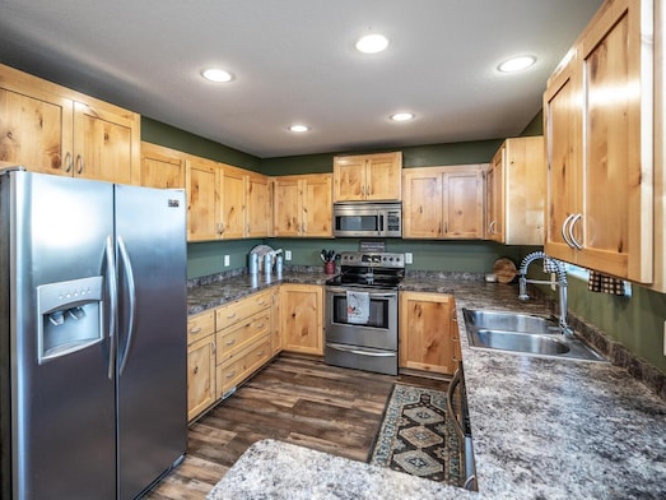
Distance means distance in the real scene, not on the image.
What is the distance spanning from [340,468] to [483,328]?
175cm

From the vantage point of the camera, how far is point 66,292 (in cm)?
141

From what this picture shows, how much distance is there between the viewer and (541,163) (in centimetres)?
227

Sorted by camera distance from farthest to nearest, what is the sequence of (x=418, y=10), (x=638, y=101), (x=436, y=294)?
1. (x=436, y=294)
2. (x=418, y=10)
3. (x=638, y=101)

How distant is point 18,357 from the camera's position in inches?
50.2

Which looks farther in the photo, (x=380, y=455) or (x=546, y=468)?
(x=380, y=455)

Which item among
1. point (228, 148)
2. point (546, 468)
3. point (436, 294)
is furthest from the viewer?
point (228, 148)

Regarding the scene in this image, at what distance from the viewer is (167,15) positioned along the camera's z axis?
1.47m

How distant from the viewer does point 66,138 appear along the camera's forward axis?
1794mm

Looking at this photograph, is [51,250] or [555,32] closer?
[51,250]

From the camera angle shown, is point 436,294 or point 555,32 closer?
point 555,32

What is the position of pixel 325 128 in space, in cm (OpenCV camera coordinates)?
(-8, -114, 317)

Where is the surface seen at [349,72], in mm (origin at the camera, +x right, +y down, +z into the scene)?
(95, -1066, 2043)

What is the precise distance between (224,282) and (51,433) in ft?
7.36

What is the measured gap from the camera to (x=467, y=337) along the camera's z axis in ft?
6.32

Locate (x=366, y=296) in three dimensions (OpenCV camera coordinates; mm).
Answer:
(327, 469, 3453)

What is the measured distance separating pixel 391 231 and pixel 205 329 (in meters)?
2.14

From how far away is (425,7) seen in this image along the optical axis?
1457 mm

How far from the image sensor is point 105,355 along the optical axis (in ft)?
5.20

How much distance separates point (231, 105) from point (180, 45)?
32.9 inches

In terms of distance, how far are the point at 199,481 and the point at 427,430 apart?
154 cm

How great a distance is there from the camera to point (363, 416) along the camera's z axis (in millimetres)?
2648

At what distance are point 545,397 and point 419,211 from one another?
2621mm
